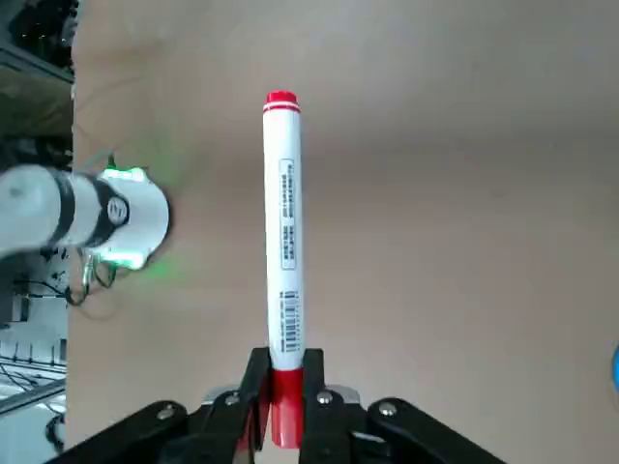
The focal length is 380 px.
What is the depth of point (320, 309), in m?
0.597
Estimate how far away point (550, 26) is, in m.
0.511
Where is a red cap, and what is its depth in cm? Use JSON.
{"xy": [286, 408], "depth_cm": 14.4}
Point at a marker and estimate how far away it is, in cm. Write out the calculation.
Position in the image: (280, 111)
Edge pixels: (267, 269), (302, 268)
Span in the image = √((302 − 267)² + (269 − 268)²) = 35 px
Physical span ≈ 1.4 cm
Distance from the camera = focal length × physical span / span in the image = 380 × 1.4 / 35 = 15.2 cm
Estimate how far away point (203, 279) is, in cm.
67.0
